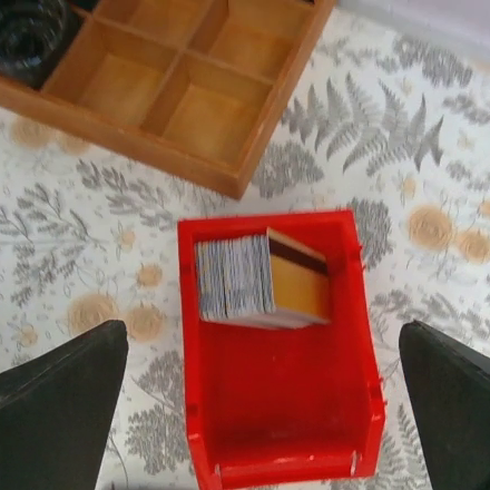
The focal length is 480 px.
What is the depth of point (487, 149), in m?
0.433
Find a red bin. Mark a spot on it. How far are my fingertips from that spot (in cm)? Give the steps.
Where the fingertips would meet: pixel (262, 332), depth ~ 14.9 cm
Red bin: pixel (285, 403), depth ~ 36.9 cm
Forward = object depth - fingertip depth = 36.9 - 14.9 = 22.0 cm
Right of the fingertips ~ 1.6 cm
Down from the fingertips ~ 8.2 cm
Distance = sqrt(forward**2 + right**2 + down**2) = sqrt(22.0**2 + 1.6**2 + 8.2**2) = 23.5 cm
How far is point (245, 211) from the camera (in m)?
0.410
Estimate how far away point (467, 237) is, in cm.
41.0
